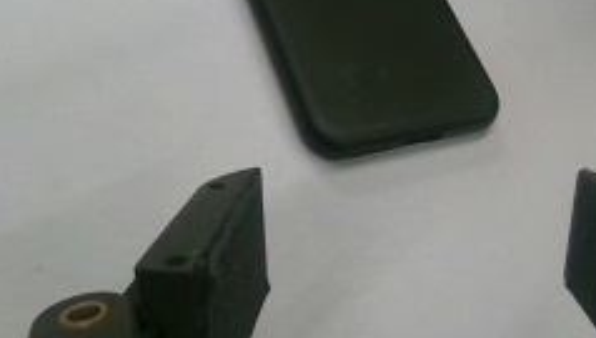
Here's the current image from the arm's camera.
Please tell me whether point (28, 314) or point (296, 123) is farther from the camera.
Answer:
Point (296, 123), it's more distant.
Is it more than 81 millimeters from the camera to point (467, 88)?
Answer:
yep
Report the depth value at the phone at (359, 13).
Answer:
That's 199 millimeters.
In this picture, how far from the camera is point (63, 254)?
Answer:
Looks like 149 millimeters.
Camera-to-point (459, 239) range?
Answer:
It's about 175 millimeters away.
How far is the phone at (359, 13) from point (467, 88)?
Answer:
48 millimeters or so.
